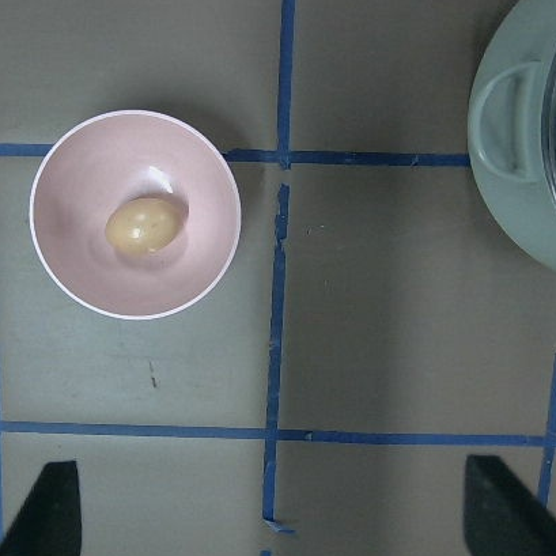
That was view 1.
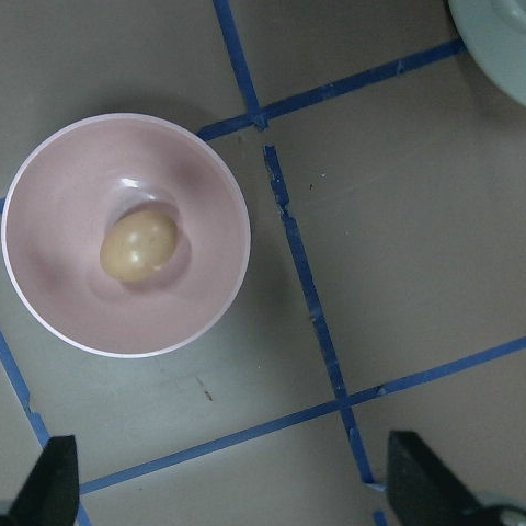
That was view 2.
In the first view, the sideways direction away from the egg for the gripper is right.
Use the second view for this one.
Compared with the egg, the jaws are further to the right in the image.
